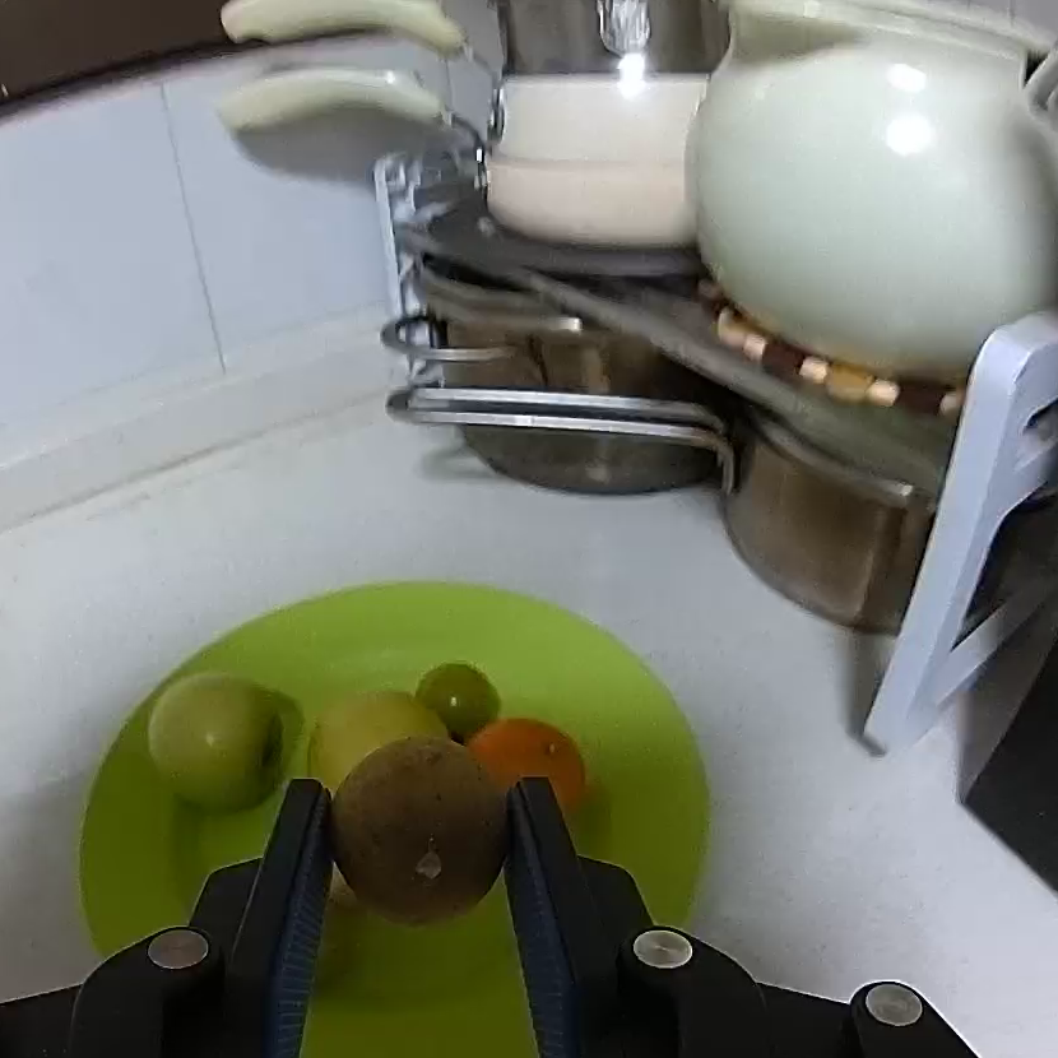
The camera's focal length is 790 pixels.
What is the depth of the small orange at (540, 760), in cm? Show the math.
True span ≈ 3.9 cm
Edge pixels: (474, 733), (586, 780)
Apparent span = √((586 - 474)² + (780 - 733)²) = 121 px
Depth = focal length · true span / apparent span = 790 · 3.9 / 121 = 25.5 cm
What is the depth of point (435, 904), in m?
0.106
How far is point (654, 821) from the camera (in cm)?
24.2
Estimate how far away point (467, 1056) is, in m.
0.189
